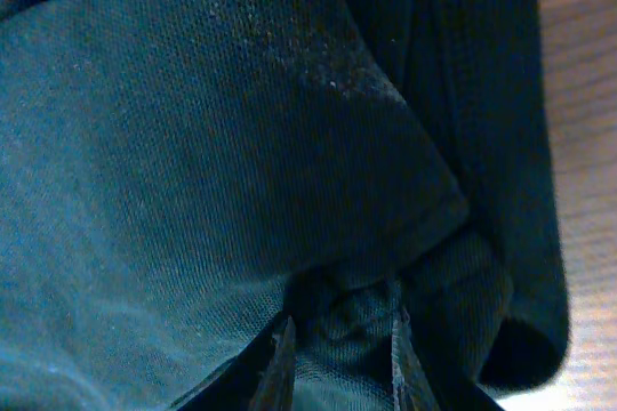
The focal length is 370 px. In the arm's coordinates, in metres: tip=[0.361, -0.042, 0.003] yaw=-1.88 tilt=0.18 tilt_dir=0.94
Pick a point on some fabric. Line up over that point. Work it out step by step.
Fabric: at (257, 154)
Going straight down, the gripper lands at: (343, 339)
Gap right in the image ≈ -0.019 m
Gap up in the image ≈ 0.049 m
Image right, in the arm's axes = (cos(yaw), sin(yaw)) = (cos(-1.88), sin(-1.88)) = (-0.304, -0.953)
Image up, in the arm's axes = (-sin(yaw), cos(yaw)) = (0.953, -0.304)
Move = gap right * image right + gap up * image up = -0.019 * (-0.304, -0.953) + 0.049 * (0.953, -0.304) = (0.052, 0.003) m
New position = tip + move = (0.361, -0.042) + (0.052, 0.003) = (0.413, -0.039) m
Distance to move = sqrt(0.052^2 + 0.003^2) = 0.052 m
Already lined up (within 0.02 m)? 0.052 >= 0.02, so no
